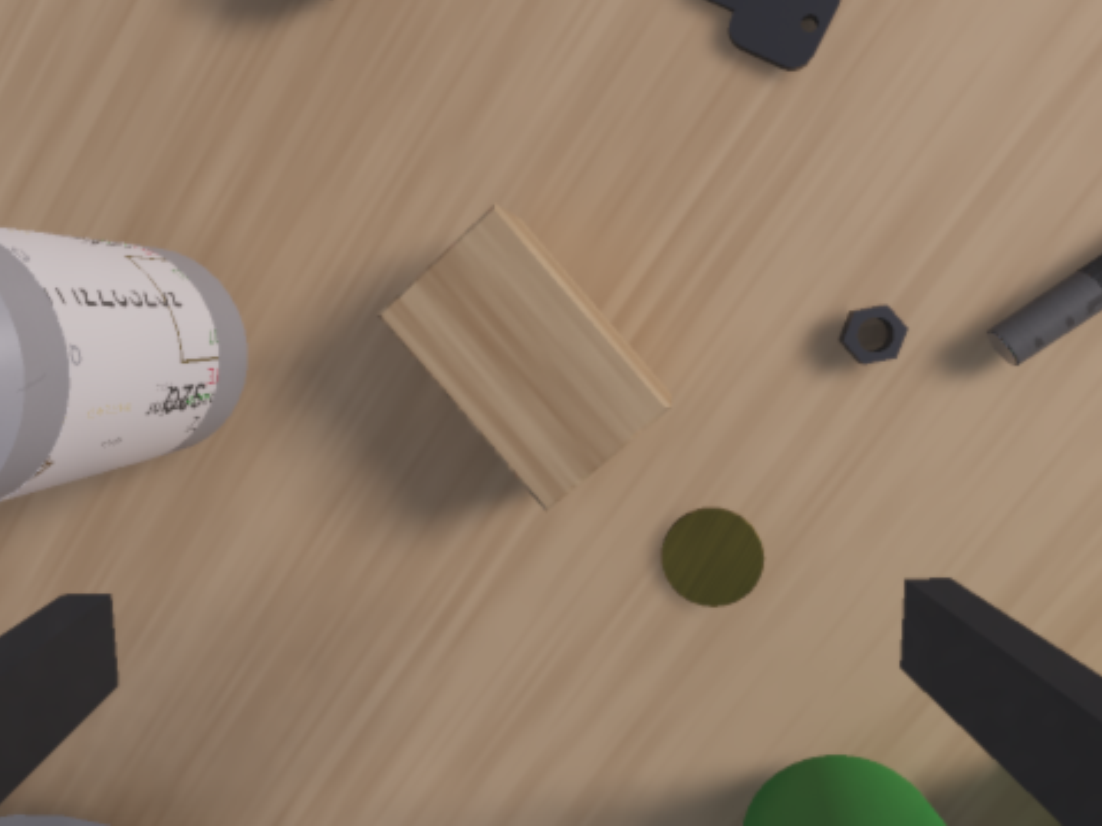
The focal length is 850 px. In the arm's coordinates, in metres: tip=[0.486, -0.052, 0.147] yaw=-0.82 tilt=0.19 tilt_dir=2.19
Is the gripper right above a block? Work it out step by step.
Block: pixel (525, 355)
Where the gripper would land: (587, 483)
Offset right in the picture ≈ -0.010 m
Offset up in the picture ≈ 0.035 m
Picture right, in the arm's axes = (cos(yaw), sin(yaw)) = (cos(-0.82), sin(-0.82)) = (0.682, -0.731)
Picture up, in the arm's axes = (-sin(yaw), cos(yaw)) = (0.731, 0.682)
Move = offset right × picture right + offset up × picture up = -0.010 × (0.682, -0.731) + 0.035 × (0.731, 0.682) = (0.019, 0.031) m
Goal = tip + move = (0.486, -0.052) + (0.019, 0.031) = (0.505, -0.021) m
Length of the move = √(0.019² + 0.031²) = 0.036 m
Lined up (within 0.02 m)? 0.036 ≥ 0.02, so no
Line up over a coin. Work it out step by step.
Coin: pixel (712, 557)
Where the gripper would land: (587, 483)
Offset right in the picture ≈ 0.032 m
Offset up in the picture ≈ -0.019 m
Picture right, in the arm's axes = (cos(yaw), sin(yaw)) = (cos(-0.82), sin(-0.82)) = (0.682, -0.731)
Picture up, in the arm's axes = (-sin(yaw), cos(yaw)) = (0.731, 0.682)
Move = offset right × picture right + offset up × picture up = 0.032 × (0.682, -0.731) + (-0.019) × (0.731, 0.682) = (0.008, -0.036) m
Goal = tip + move = (0.486, -0.052) + (0.008, -0.036) = (0.494, -0.088) m
Length of the move = √(0.008² + (-0.036)²) = 0.037 m
Lined up already (within 0.02 m)? 0.037 ≥ 0.02, so no
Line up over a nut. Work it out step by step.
Nut: pixel (891, 339)
Where the gripper would land: (587, 483)
Offset right in the picture ≈ 0.073 m
Offset up in the picture ≈ 0.037 m
Picture right, in the arm's axes = (cos(yaw), sin(yaw)) = (cos(-0.82), sin(-0.82)) = (0.682, -0.731)
Picture up, in the arm's axes = (-sin(yaw), cos(yaw)) = (0.731, 0.682)
Move = offset right × picture right + offset up × picture up = 0.073 × (0.682, -0.731) + 0.037 × (0.731, 0.682) = (0.077, -0.028) m
Goal = tip + move = (0.486, -0.052) + (0.077, -0.028) = (0.563, -0.080) m
Length of the move = √(0.077² + (-0.028)²) = 0.082 m
Lined up already (within 0.02 m)? 0.082 ≥ 0.02, so no
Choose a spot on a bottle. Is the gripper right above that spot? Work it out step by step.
Bottle: pixel (3, 362)
Where the gripper would land: (587, 483)
Offset right in the picture ≈ -0.094 m
Offset up in the picture ≈ 0.037 m
Picture right, in the arm's axes = (cos(yaw), sin(yaw)) = (cos(-0.82), sin(-0.82)) = (0.682, -0.731)
Picture up, in the arm's axes = (-sin(yaw), cos(yaw)) = (0.731, 0.682)
Move = offset right × picture right + offset up × picture up = -0.094 × (0.682, -0.731) + 0.037 × (0.731, 0.682) = (-0.037, 0.094) m
Goal = tip + move = (0.486, -0.052) + (-0.037, 0.094) = (0.449, 0.042) m
Length of the move = √((-0.037)² + 0.094²) = 0.101 m
Lined up (within 0.02 m)? 0.101 ≥ 0.02, so no
